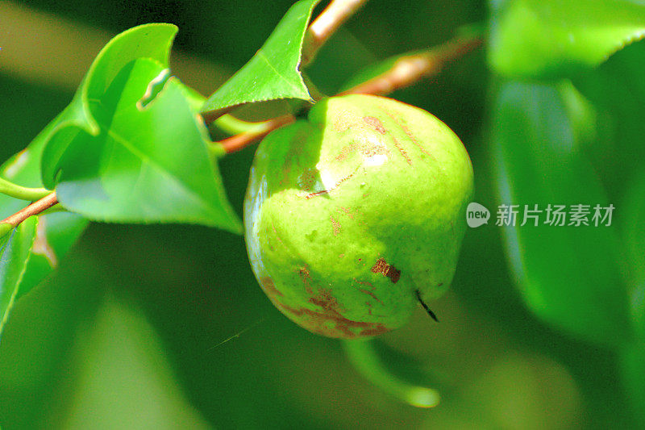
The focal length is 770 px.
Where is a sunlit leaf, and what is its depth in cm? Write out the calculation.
Position in the image: (135, 142)
Edge pixels: (103, 48), (163, 221)
Size in pixels = √((163 − 103)² + (221 − 48)²) = 183 px
Physical size ≈ 2.8 cm
Depth = focal length × physical size / size in pixels = 770 × 2.8 / 183 = 11.8 cm
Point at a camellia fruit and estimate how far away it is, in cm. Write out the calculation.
Position in the image: (358, 214)
Edge pixels: (302, 325), (411, 107)
Size in pixels = √((411 − 302)² + (325 − 107)²) = 244 px
Physical size ≈ 3.9 cm
Depth = focal length × physical size / size in pixels = 770 × 3.9 / 244 = 12.3 cm
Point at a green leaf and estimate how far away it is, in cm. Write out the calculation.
Position in the image: (553, 179)
Edge pixels: (524, 85), (592, 339)
Size in pixels = √((592 − 524)² + (339 − 85)²) = 263 px
Physical size ≈ 5.9 cm
Depth = focal length × physical size / size in pixels = 770 × 5.9 / 263 = 17.3 cm
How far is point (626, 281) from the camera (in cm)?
17.4
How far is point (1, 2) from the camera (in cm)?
22.5
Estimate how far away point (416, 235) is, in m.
0.121
